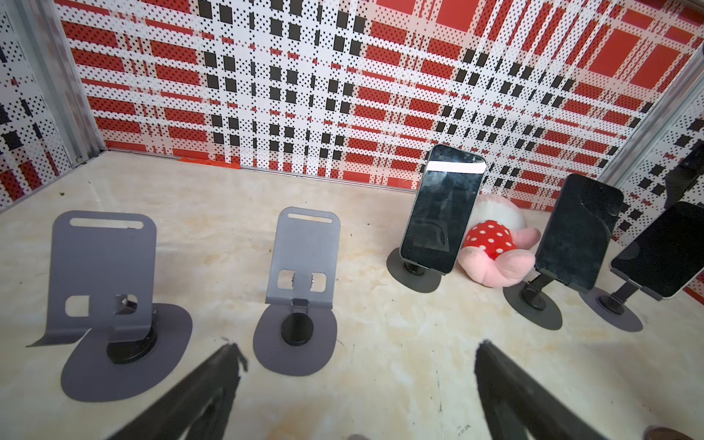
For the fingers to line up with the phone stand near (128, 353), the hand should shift one hundred ninety-two millimetres left.
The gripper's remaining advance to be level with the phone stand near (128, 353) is eighty millimetres.
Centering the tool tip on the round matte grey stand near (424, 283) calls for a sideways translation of ninety-nine millimetres right.
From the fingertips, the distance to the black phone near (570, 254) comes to three hundred seventy millimetres.
